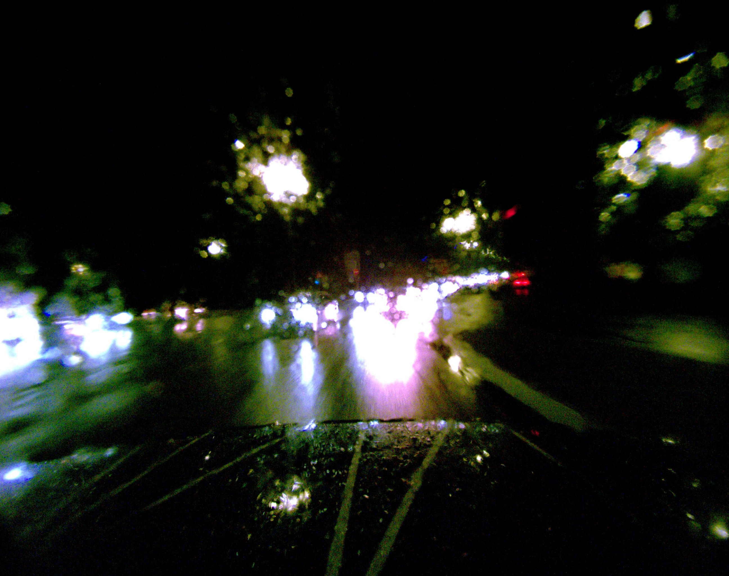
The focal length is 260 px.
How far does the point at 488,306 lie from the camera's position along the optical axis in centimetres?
1641

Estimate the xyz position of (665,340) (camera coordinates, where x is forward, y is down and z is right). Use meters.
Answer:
(6.31, 1.22, 7.38)

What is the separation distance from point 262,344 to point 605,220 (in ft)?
113

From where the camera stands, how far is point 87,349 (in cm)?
907

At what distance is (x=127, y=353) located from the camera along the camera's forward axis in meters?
7.79

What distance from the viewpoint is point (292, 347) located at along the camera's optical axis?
772cm

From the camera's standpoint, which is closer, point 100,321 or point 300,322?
point 300,322

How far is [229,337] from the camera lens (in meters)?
9.74

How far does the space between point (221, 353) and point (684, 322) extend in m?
14.5

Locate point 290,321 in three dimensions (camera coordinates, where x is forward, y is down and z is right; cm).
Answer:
(909, 108, -270)

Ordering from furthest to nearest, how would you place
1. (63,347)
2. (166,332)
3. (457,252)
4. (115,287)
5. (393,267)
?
(393,267) → (115,287) → (457,252) → (166,332) → (63,347)

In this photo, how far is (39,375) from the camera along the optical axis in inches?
226

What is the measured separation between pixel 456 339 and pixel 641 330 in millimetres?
5618

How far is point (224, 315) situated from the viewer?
20.8 metres

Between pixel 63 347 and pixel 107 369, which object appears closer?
pixel 107 369

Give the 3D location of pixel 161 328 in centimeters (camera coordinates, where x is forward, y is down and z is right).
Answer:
(1458, 217, -1163)

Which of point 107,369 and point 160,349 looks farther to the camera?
point 160,349

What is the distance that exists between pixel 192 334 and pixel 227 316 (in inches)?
369

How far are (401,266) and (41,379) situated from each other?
67393 millimetres

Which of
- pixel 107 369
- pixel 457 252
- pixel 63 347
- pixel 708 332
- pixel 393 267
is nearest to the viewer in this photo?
pixel 107 369

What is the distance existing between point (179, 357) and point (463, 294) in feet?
92.9

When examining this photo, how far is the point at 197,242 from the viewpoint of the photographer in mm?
56103

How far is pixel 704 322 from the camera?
26.8ft
